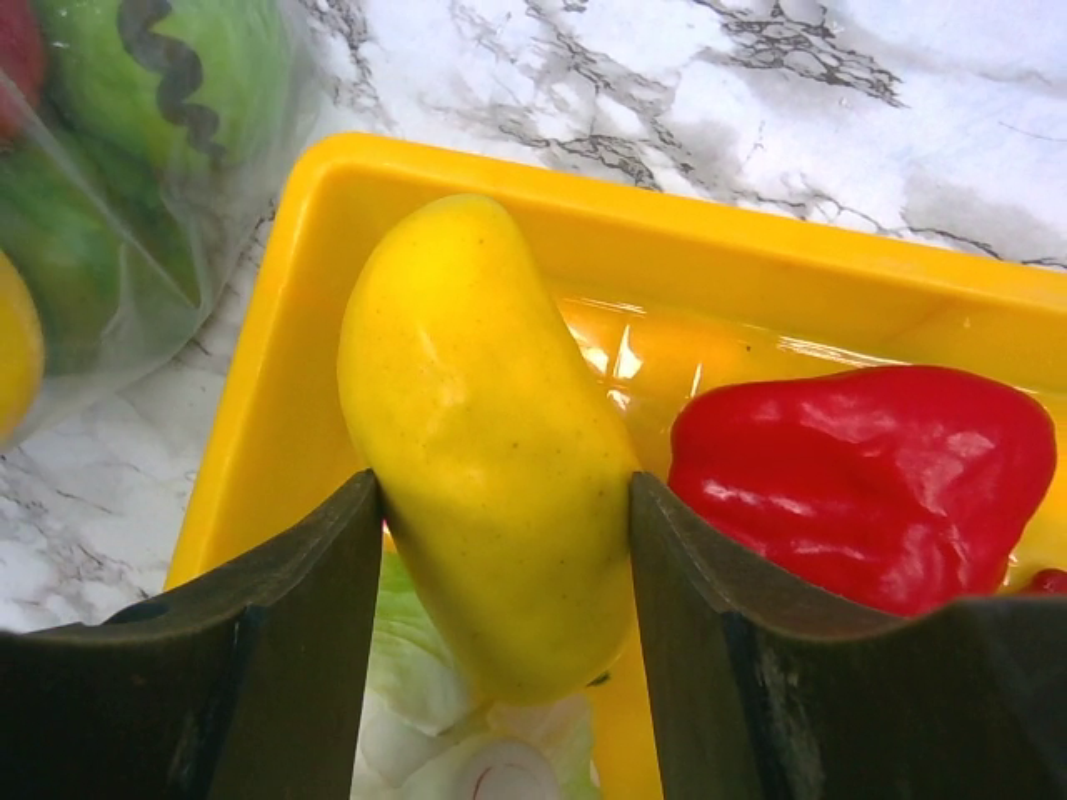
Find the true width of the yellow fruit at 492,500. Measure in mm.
53 millimeters
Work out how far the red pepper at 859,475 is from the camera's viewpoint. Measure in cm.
16.0 centimeters
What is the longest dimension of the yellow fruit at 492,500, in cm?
10.8 centimeters
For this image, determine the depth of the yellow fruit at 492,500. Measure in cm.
12.9 centimeters
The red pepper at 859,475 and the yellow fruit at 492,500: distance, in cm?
9.3 centimeters
